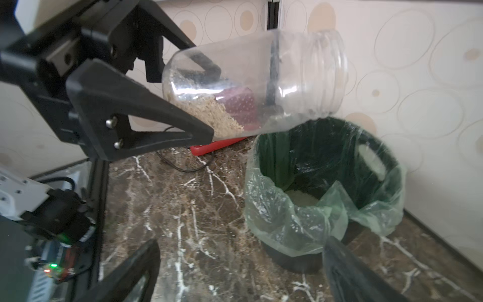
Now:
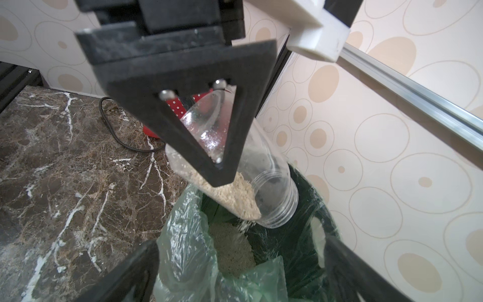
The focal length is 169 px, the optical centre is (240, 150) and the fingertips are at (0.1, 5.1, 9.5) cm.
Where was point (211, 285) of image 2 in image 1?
[292, 213]
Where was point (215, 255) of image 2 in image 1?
[288, 196]
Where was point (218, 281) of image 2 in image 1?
[296, 210]
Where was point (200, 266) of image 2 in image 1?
[280, 207]
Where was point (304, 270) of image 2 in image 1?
[369, 191]
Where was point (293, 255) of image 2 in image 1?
[356, 184]
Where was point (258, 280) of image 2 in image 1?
[326, 201]
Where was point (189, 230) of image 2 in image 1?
[262, 190]
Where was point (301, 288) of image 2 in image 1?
[370, 202]
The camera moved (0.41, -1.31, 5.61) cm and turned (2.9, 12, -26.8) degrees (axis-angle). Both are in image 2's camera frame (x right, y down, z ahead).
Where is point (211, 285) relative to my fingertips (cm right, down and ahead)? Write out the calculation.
Same point in image 1: (292, 213)
Lens distortion: small
Without the rotation = (292, 213) rotated by (-2.9, -12, 26.8) degrees = (222, 230)
Parallax in y = 230 − 285 = -55 px
Pixels from centre = 230 − 150 = 80 px
Depth = (focal length × move down − pixels from centre × move ahead) / parallax = (169 × (-1.31) − 80 × 5.61) / (-55) = (-221.39 − 448.8) / (-55) = -670.19 / (-55) = 12.2 cm
Right of the camera ≈ -2.1 cm
Down from the camera ≈ 9.1 cm
Offset = (right, down, depth) − fingertips = (-2.1, 9.1, 12.2) − (0.1, 5.1, 9.5) = (-2.2, 4.0, 2.7) cm
Between the fingers? no
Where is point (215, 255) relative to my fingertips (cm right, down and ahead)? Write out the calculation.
Same point in image 1: (288, 196)
Lens distortion: small
Without the rotation = (288, 196) rotated by (-2.9, -12, 26.8) degrees = (226, 213)
Parallax in y = 213 − 255 = -42 px
Pixels from centre = 213 − 150 = 63 px
Depth = (focal length × move down − pixels from centre × move ahead) / parallax = (169 × (-1.31) − 63 × 5.61) / (-42) = (-221.39 − 353.43) / (-42) = -574.82 / (-42) = 13.7 cm
Right of the camera ≈ -2.0 cm
Down from the camera ≈ 8.0 cm
Offset = (right, down, depth) − fingertips = (-2.0, 8.0, 13.7) − (0.1, 5.1, 9.5) = (-2.1, 2.9, 4.2) cm
Between the fingers? no
